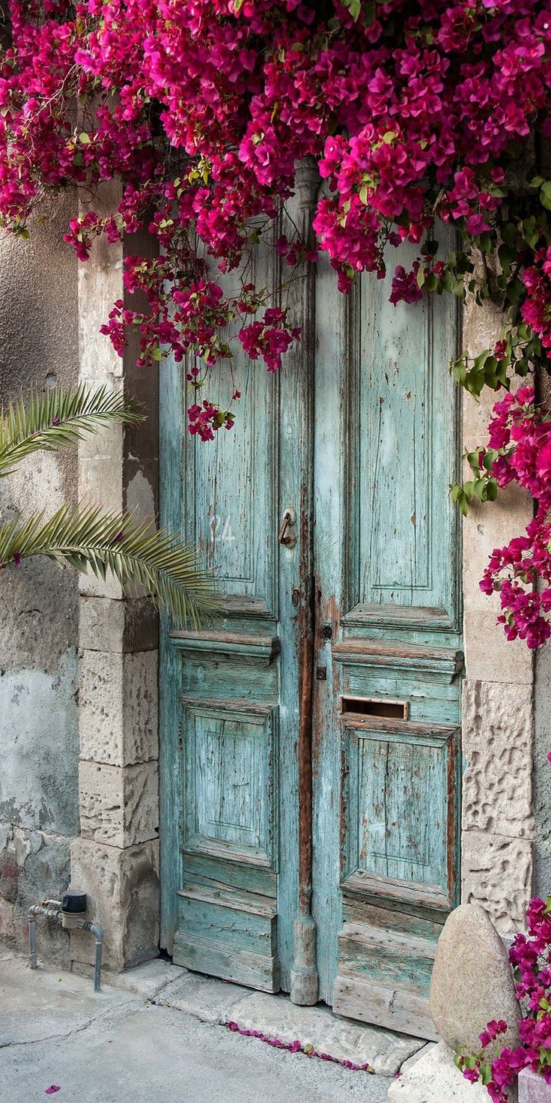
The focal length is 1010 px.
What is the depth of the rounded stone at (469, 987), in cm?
245.5
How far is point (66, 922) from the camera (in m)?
3.664
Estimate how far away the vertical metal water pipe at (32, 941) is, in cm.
379.2
